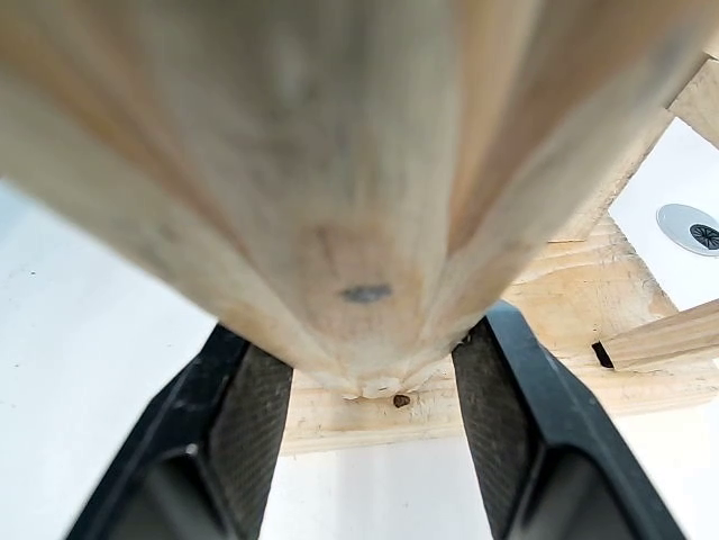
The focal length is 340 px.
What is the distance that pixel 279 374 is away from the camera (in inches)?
3.00

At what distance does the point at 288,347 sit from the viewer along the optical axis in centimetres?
6.7

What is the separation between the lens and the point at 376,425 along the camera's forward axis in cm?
15.4

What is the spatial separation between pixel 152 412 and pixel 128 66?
0.170 feet

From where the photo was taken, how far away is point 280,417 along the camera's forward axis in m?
0.078

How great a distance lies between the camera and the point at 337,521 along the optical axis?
0.146 meters

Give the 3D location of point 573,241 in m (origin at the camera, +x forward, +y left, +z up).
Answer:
(0.216, -0.131, 0.025)

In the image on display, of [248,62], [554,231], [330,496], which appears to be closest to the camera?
[248,62]

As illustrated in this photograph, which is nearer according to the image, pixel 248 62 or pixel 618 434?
pixel 248 62

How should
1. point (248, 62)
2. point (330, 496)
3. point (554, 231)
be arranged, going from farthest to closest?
point (330, 496) → point (554, 231) → point (248, 62)

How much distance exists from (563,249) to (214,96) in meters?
0.227

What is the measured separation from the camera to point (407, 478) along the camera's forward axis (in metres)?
0.153

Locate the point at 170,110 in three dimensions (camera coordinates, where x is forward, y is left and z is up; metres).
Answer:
(0.034, 0.019, 0.017)

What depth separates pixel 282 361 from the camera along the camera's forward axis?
0.249 ft

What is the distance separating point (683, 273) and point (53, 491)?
1.257ft

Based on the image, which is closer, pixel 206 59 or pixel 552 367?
pixel 206 59

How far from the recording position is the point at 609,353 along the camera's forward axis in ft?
0.556

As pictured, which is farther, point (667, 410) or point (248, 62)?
point (667, 410)

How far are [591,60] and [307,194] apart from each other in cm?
3.2

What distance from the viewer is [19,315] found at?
20.2cm

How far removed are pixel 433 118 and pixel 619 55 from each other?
0.062 feet

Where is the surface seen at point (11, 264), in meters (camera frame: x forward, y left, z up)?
(0.224, 0.235, 0.010)

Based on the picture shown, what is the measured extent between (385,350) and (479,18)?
2.14 inches
